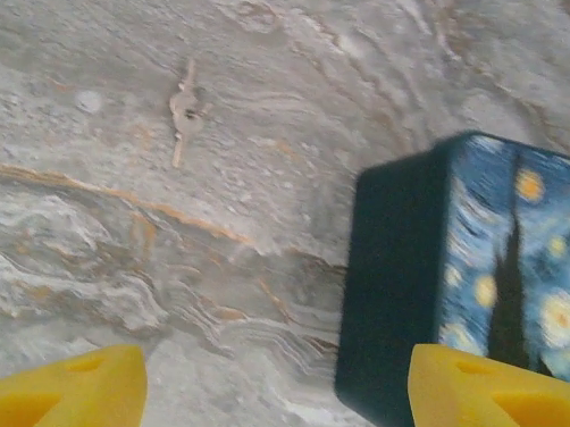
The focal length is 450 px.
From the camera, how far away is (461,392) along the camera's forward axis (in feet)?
0.23

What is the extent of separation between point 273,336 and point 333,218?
0.07m

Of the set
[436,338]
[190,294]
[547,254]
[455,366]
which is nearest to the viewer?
[455,366]

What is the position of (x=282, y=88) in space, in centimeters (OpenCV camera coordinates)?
(-0.2, -6.4, 22.7)

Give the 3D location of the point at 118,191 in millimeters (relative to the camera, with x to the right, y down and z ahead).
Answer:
(-74, -10, 195)

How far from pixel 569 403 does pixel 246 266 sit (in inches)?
6.20

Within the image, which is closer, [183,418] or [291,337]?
[183,418]

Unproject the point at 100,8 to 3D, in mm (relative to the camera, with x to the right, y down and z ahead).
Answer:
(-84, -94, 197)

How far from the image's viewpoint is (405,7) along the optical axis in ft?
0.85

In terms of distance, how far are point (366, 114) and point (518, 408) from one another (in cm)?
19.1

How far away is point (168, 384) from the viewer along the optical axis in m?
0.20

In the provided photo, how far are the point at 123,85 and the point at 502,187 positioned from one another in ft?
0.55

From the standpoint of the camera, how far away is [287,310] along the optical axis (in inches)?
8.65

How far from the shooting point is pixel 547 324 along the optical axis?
7.04 inches

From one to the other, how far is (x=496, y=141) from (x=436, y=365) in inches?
4.86

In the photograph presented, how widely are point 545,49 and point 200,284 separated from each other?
272 millimetres

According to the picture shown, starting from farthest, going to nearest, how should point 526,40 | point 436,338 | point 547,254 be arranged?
point 526,40 → point 547,254 → point 436,338

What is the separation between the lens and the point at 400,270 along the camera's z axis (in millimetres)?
188

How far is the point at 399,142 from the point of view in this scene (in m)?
0.25

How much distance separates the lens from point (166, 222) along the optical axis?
202mm

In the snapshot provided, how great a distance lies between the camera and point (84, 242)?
18.9 cm

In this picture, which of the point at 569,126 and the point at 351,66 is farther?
the point at 569,126
